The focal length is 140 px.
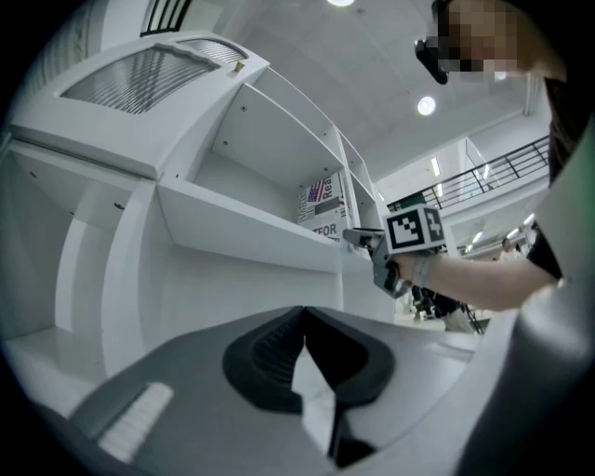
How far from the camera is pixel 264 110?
0.275 meters

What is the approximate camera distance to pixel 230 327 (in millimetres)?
69

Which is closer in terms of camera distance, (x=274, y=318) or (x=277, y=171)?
(x=274, y=318)

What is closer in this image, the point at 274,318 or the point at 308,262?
the point at 274,318

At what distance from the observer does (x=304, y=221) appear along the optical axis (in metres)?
0.480

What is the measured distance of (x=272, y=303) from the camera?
411 millimetres

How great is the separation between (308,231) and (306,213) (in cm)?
27.1

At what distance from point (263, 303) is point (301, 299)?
0.155 meters

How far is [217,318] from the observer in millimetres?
294

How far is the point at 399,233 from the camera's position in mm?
189

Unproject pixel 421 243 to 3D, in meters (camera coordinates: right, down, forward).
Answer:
(0.169, 0.007, 0.161)

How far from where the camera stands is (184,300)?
254 mm

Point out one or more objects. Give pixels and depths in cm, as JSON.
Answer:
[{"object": "book", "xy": [321, 213], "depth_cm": 43.2}]

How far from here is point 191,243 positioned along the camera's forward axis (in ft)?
0.835

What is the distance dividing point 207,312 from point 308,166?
53.2cm

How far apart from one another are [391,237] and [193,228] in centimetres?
30.9

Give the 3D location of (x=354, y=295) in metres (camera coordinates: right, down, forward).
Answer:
(0.254, 0.269, 0.612)

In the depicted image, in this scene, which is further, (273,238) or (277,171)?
(277,171)
